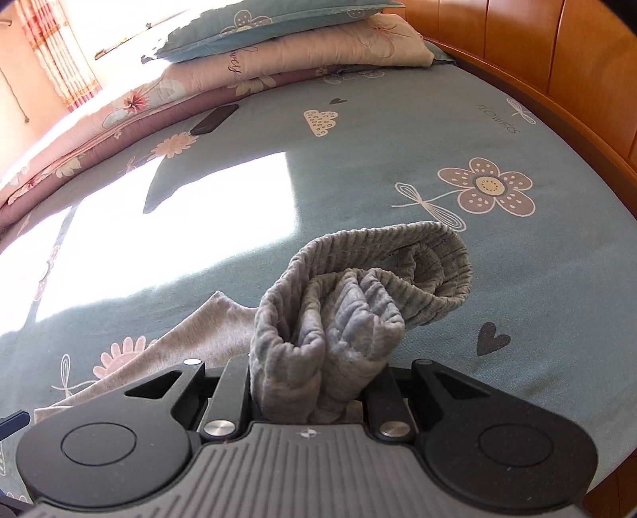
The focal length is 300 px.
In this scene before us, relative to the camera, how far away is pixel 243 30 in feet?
1.872

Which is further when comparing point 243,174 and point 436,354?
point 243,174

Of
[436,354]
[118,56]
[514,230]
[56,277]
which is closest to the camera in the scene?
[436,354]

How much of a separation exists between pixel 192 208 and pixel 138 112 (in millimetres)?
541

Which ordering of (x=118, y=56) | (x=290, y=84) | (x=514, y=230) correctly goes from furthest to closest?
(x=118, y=56) → (x=290, y=84) → (x=514, y=230)

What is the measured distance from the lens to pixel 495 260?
0.312 m

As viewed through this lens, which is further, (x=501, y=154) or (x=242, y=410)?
(x=501, y=154)

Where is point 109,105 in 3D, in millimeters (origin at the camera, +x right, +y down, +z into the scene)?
(-622, -525, 654)

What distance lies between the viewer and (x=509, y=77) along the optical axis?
1.649ft

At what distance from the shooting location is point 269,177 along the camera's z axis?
484 millimetres

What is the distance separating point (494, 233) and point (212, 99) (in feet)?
2.694

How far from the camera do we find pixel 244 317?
12.77 inches

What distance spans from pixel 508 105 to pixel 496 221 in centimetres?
45.0

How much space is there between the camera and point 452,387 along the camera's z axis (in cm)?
7.3

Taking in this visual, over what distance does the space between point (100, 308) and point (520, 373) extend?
0.580 metres

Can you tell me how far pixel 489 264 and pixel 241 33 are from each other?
2.589 feet

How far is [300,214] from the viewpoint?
41.8 cm

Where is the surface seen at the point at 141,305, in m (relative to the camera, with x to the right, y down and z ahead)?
(-0.245, 0.044, 0.383)

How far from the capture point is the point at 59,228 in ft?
1.960

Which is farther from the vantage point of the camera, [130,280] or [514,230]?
[130,280]

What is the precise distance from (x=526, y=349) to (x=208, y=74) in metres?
0.919

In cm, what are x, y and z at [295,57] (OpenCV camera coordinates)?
(-3.9, -60.3, 66.2)

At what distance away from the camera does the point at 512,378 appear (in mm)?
234
